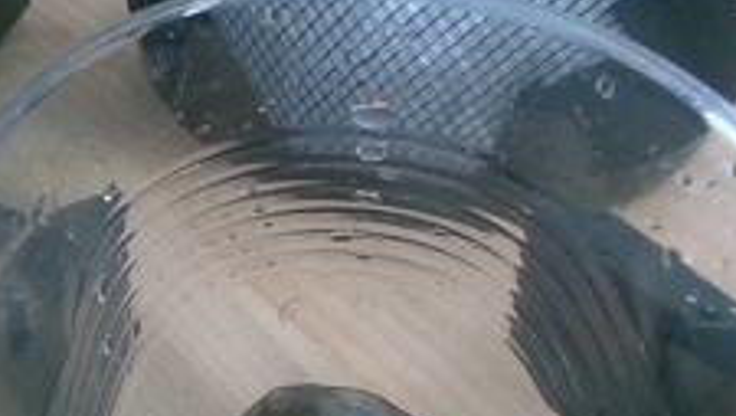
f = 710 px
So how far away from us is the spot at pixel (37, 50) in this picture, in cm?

21.2cm, roughly.

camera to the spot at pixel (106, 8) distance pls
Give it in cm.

23.1cm, roughly.

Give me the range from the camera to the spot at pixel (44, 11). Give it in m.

The spot at pixel (44, 11) sits about 0.227m away.

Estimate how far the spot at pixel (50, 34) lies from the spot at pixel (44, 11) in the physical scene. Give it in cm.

Roughly 1.4cm in a straight line.

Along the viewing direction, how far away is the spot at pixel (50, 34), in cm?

21.9cm.

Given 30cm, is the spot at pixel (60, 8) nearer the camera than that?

Yep

